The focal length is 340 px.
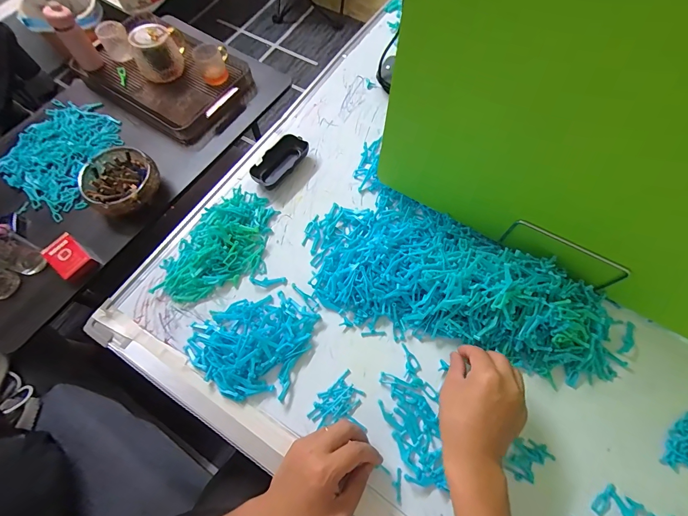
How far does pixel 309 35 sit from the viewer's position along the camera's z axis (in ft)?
4.950

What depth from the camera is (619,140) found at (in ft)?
1.680

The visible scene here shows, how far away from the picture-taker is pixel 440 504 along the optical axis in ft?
1.293

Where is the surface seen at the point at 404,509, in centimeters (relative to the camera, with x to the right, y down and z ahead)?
(7.0, 28.9, 39.3)

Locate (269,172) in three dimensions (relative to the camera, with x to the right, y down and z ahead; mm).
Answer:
(-127, -145, 580)

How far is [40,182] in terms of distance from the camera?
729 millimetres

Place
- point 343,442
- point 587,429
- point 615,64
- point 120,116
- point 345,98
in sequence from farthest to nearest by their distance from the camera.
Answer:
point 120,116 > point 345,98 > point 615,64 > point 587,429 > point 343,442

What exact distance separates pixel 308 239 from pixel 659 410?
516mm

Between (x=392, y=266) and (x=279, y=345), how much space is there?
0.190 meters

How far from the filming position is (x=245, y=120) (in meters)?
0.798

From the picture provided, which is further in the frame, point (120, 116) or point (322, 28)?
point (322, 28)

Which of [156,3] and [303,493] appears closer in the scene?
[303,493]

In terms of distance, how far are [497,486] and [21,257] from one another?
2.909 ft

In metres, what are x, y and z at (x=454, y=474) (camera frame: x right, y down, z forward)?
(0.107, 0.211, 0.332)

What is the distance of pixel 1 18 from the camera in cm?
108.5

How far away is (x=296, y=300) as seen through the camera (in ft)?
1.621

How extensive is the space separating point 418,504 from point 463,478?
0.340 feet

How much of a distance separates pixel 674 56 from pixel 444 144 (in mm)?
313

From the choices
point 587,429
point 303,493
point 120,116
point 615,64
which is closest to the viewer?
point 303,493

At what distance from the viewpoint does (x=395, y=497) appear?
1.300ft

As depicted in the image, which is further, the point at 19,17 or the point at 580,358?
the point at 19,17

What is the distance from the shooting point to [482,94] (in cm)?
55.1

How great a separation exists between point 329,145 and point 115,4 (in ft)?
3.632
